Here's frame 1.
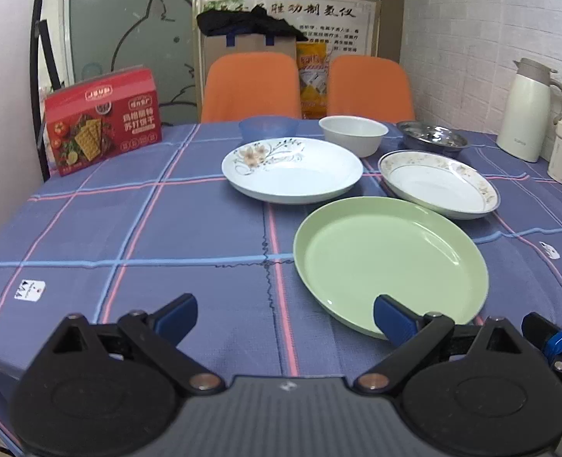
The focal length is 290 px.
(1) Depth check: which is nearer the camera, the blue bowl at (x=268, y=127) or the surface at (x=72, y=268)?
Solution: The surface at (x=72, y=268).
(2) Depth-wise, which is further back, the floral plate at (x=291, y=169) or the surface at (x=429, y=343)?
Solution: The floral plate at (x=291, y=169).
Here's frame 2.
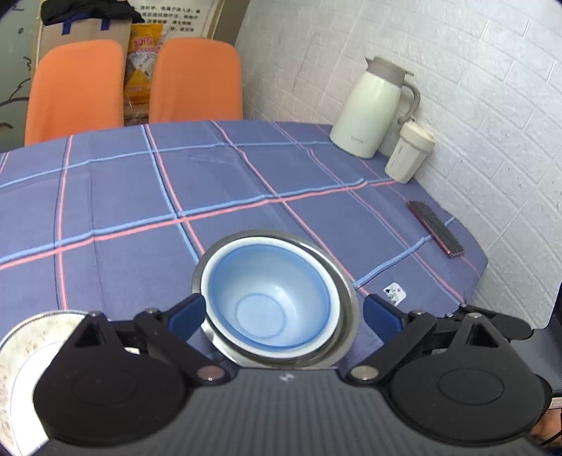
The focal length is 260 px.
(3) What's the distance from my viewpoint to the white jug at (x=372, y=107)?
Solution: 54.5 cm.
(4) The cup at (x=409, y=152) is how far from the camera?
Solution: 54.1 cm.
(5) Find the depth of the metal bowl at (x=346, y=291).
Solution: 22.9 cm.
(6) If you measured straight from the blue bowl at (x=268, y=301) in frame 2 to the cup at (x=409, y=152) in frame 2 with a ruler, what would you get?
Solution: 49.4 cm.
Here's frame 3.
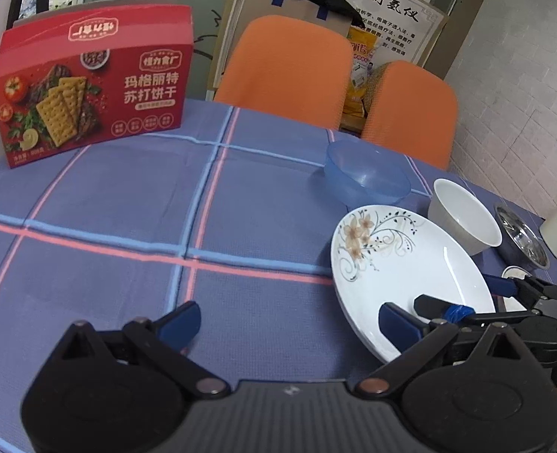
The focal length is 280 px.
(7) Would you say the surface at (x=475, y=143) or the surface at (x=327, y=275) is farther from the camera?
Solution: The surface at (x=475, y=143).
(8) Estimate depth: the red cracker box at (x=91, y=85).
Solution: 20.7 cm.
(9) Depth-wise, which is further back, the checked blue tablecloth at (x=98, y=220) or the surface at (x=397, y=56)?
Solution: The surface at (x=397, y=56).
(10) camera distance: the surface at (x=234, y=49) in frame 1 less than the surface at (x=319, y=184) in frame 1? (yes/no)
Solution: No.
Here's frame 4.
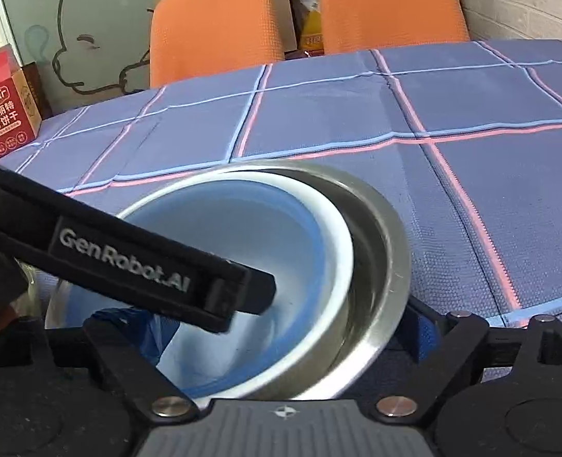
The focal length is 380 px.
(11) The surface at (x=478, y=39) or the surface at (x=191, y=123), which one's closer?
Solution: The surface at (x=191, y=123).
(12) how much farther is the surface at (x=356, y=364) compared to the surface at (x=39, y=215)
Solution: 2.0 cm.
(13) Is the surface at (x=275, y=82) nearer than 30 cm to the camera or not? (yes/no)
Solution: No.
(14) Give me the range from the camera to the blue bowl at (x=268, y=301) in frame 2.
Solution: 23.5 cm.
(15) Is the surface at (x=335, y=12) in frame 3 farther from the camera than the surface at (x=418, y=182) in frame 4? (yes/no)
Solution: Yes.
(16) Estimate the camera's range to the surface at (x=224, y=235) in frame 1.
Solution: 28.6 cm.
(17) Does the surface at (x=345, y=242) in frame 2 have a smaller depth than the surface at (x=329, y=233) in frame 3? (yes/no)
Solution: No.
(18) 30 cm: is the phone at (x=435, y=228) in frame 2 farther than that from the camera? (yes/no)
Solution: Yes.
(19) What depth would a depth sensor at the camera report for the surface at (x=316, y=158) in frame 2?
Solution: 53.2 cm.
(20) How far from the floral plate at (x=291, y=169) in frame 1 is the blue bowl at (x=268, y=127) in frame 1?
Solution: 10.6 cm.
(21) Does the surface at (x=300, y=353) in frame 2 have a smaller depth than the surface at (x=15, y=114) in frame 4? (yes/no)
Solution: Yes.
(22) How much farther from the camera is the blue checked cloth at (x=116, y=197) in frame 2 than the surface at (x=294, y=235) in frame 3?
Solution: 3.9 cm.
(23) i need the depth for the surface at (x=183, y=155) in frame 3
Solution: 27.7 cm.
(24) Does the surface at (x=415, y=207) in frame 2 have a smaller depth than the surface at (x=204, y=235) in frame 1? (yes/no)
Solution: No.
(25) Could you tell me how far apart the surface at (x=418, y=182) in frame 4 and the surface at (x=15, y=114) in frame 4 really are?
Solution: 56.9 cm.
